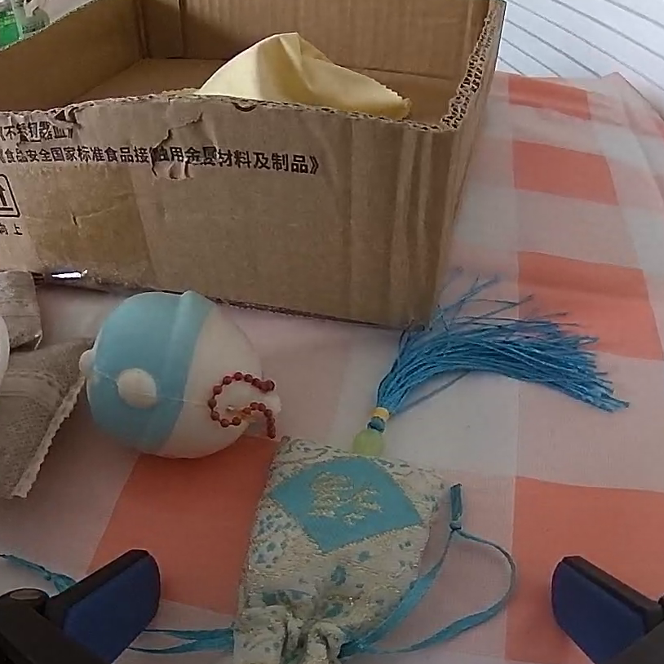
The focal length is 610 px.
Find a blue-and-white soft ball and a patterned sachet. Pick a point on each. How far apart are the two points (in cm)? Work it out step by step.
Blue-and-white soft ball: at (174, 387), depth ≈ 14.7 cm
Patterned sachet: at (338, 555), depth ≈ 13.6 cm
Difference in the image plane ≈ 5.6 cm
Depth difference = 14.7 - 13.6 = 1.1 cm
Distance = √(difference in the image plane² + depth difference²) = √(5.6² + 1.1²) = 5.7 cm
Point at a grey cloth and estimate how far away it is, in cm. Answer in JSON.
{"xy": [3, 424], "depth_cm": 14.7}
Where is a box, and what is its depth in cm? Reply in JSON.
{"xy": [183, 212], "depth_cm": 18.1}
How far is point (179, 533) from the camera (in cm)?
16.0
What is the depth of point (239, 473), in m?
0.173
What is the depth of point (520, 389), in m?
0.194
